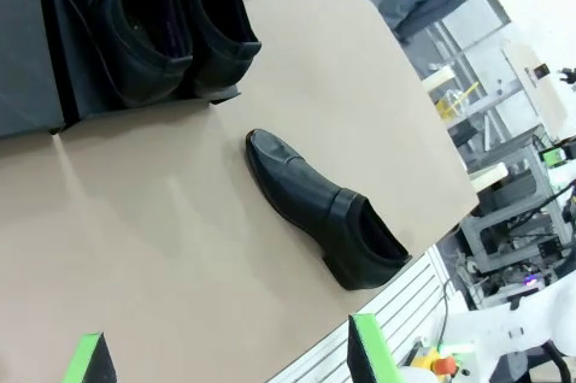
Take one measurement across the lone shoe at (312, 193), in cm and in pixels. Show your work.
Real span ≈ 27.0 cm
Opposite edges: (256, 129), (388, 281)
Span in pixels = √((388 - 256)² + (281 - 129)²) = 201 px
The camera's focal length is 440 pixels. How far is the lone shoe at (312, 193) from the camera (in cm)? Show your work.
Depth = focal length × real span / span in pixels = 440 × 27.0 / 201 = 59.1 cm
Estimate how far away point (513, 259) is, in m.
2.289
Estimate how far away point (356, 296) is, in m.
0.614
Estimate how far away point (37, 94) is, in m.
0.382
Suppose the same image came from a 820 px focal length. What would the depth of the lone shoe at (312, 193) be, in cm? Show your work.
Depth = focal length × real span / span in pixels = 820 × 27.0 / 201 = 110.1 cm
